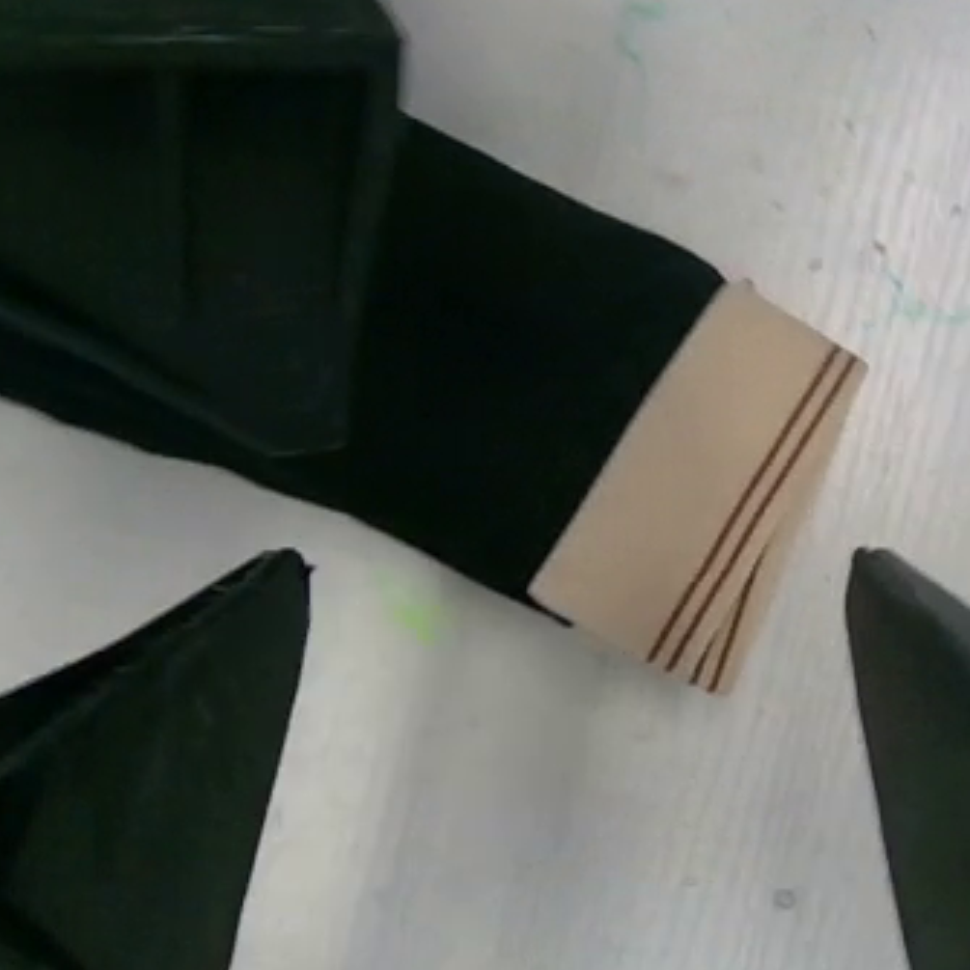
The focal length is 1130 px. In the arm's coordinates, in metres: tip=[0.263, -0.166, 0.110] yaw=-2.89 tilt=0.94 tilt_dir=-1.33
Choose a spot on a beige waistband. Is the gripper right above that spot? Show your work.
Beige waistband: pixel (667, 560)
Where the gripper would land: (589, 544)
Gap right in the picture ~ 0.016 m
Gap up in the picture ~ -0.003 m
Picture right, in the arm's axes = (cos(yaw), sin(yaw)) = (cos(-2.89), sin(-2.89)) = (-0.969, -0.249)
Picture up, in the arm's axes = (-sin(yaw), cos(yaw)) = (0.249, -0.969)
Move = gap right * picture right + gap up * picture up = 0.016 * (-0.969, -0.249) + (-0.003) * (0.249, -0.969) = (-0.016, -0.001) m
Target = tip + move = (0.263, -0.166) + (-0.016, -0.001) = (0.247, -0.167) m
Distance to move = sqrt((-0.016)**2 + (-0.001)**2) = 0.016 m
Lined up (within 0.02 m)? 0.016 < 0.02, so yes
